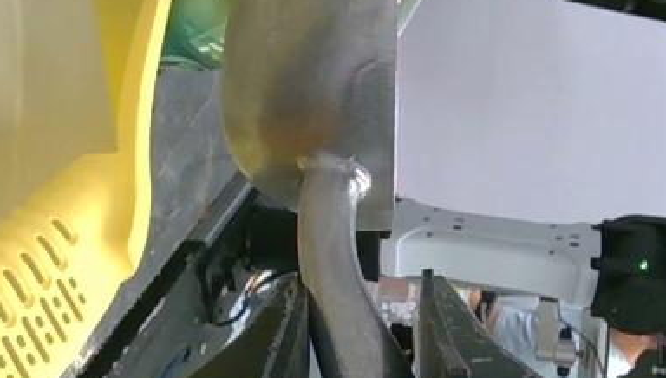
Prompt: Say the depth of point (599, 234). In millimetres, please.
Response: Approx. 659 mm

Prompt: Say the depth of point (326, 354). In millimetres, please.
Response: Approx. 123 mm

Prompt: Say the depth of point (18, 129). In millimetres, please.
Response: Approx. 403 mm

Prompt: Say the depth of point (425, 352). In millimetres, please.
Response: Approx. 124 mm

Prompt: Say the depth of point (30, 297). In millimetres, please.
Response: Approx. 328 mm

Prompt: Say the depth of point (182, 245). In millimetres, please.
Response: Approx. 671 mm

